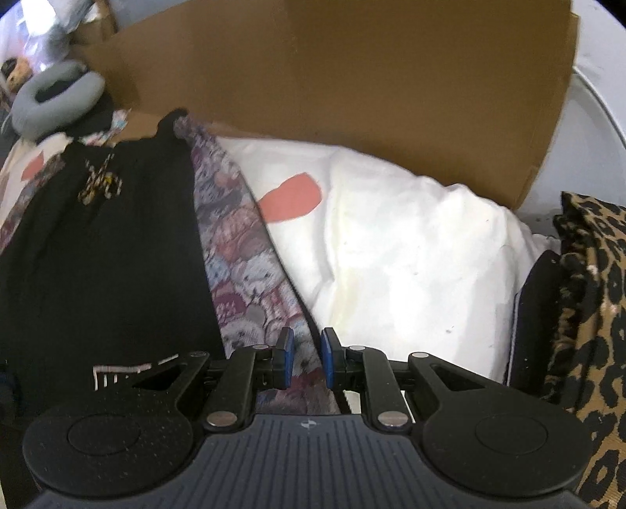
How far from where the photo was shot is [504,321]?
16.0 centimetres

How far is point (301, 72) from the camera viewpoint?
25.4 cm

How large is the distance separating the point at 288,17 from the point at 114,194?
0.265 m

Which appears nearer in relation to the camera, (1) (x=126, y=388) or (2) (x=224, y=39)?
(1) (x=126, y=388)

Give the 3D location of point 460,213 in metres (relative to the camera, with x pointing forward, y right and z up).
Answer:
(0.207, 0.119, 0.042)

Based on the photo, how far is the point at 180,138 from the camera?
1.015ft

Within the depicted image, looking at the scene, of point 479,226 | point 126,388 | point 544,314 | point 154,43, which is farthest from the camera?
point 154,43

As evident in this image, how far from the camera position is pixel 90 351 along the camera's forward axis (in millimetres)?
176

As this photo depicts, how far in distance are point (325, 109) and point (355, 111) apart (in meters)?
0.038

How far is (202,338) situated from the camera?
182 millimetres

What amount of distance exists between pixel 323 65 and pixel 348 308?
22.2 cm

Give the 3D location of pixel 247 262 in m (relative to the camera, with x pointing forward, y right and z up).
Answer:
(0.201, -0.043, 0.003)

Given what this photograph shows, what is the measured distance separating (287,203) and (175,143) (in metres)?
0.181

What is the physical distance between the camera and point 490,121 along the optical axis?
0.175 m

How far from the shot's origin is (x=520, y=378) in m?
0.130

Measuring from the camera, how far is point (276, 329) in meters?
0.168

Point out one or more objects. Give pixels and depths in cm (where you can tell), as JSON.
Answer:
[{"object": "shorts", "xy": [98, 255], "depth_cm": 22.8}, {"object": "bear-print cloth", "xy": [243, 266], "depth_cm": 20.0}, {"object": "leopard-print garment", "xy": [587, 294]}, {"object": "white pillow", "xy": [411, 255], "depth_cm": 20.1}]

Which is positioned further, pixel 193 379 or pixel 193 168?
pixel 193 168
